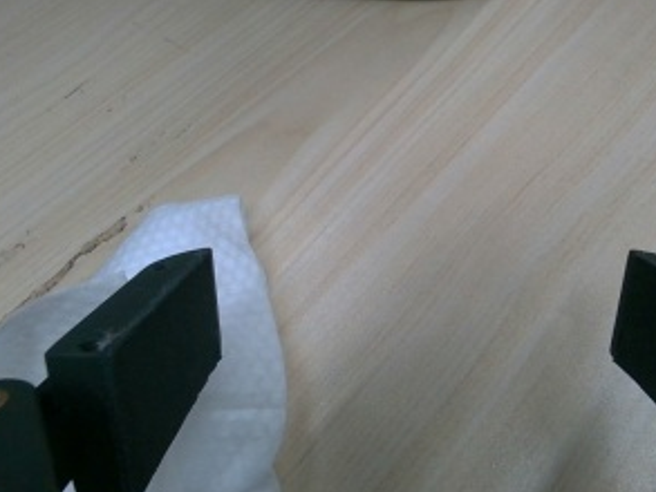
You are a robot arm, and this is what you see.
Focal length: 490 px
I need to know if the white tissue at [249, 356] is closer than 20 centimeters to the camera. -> Yes
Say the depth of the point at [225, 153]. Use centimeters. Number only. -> 18.0
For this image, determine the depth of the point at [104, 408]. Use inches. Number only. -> 2.6
